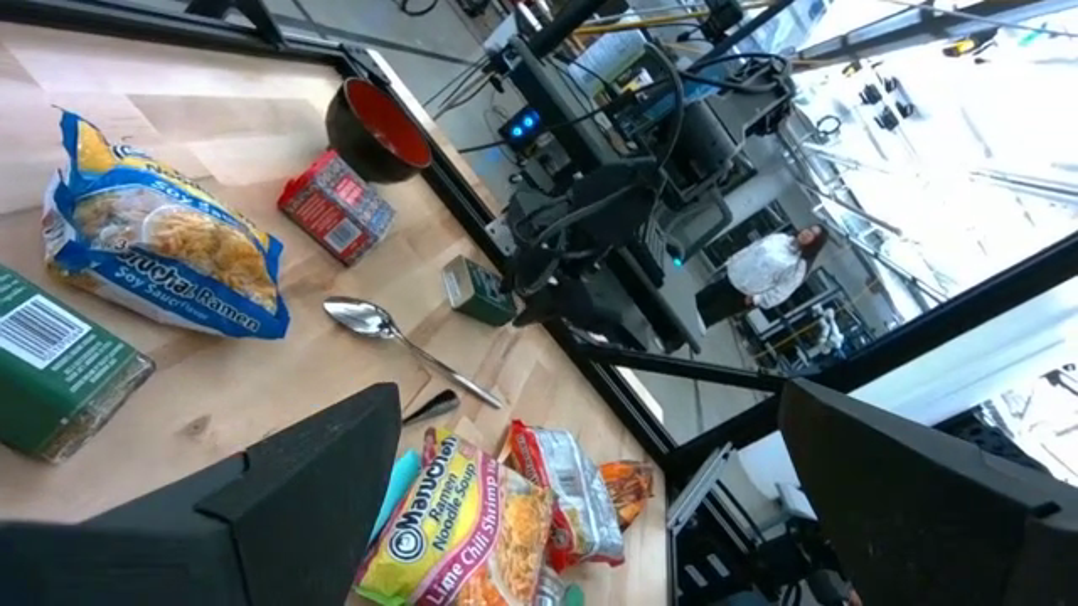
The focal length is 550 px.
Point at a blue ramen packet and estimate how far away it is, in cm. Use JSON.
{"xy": [152, 244], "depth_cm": 27.5}
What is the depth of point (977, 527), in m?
0.064
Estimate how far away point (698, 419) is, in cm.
381.8
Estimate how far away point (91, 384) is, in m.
0.224
